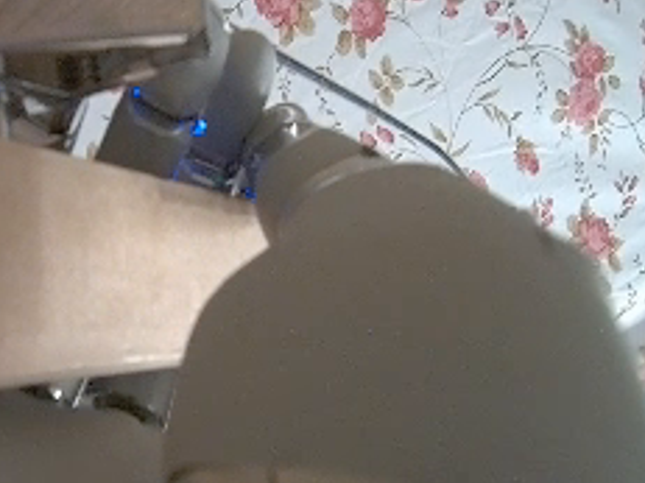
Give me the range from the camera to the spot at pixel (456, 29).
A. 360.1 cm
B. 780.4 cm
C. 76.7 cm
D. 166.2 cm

C.

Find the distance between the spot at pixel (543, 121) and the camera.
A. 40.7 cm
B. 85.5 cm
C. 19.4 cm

B.

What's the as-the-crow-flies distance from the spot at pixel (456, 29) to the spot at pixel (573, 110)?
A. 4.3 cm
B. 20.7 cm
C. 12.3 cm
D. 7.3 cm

B.

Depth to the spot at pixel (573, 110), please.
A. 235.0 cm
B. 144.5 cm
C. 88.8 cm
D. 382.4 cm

C.

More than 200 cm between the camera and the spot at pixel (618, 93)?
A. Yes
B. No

B.

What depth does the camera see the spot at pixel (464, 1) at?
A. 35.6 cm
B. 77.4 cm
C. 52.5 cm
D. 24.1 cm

B.

